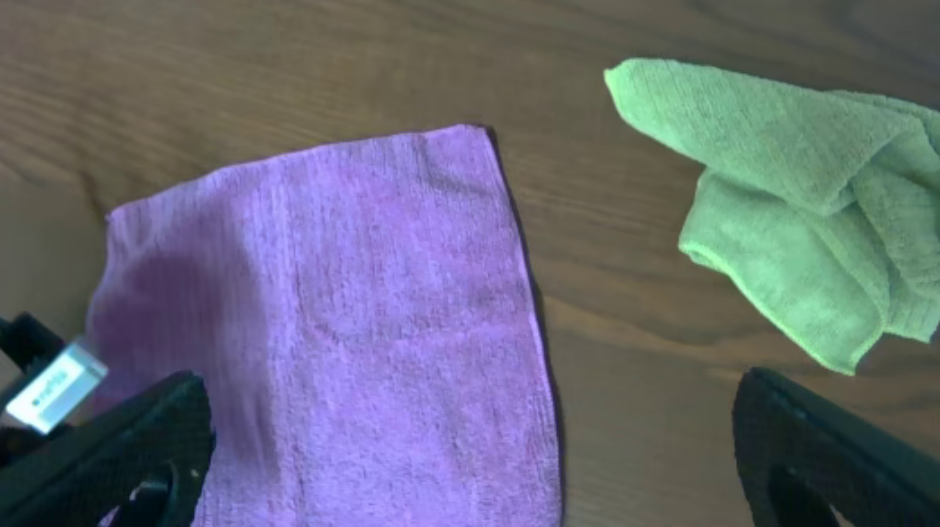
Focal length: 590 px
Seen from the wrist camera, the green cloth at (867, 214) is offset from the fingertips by 24 centimeters to the right.
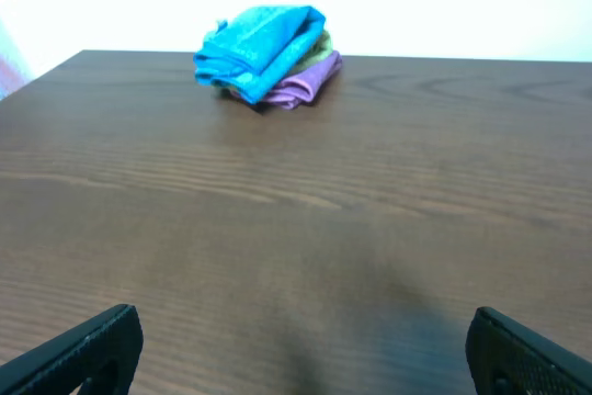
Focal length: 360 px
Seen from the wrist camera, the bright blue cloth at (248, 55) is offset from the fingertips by 6 centimeters to the left.
